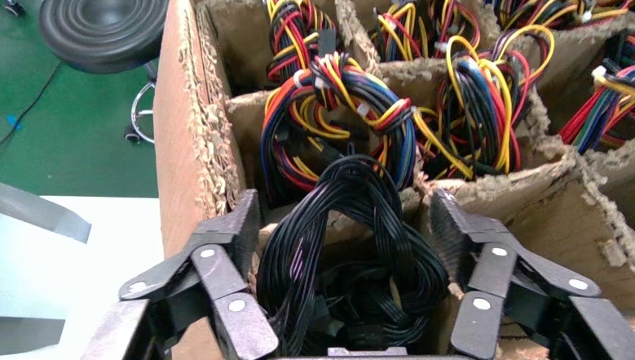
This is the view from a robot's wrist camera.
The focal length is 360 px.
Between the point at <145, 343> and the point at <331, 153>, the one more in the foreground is the point at <145, 343>.
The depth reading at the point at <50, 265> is 91.1 cm.
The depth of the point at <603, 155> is 19.1 cm.
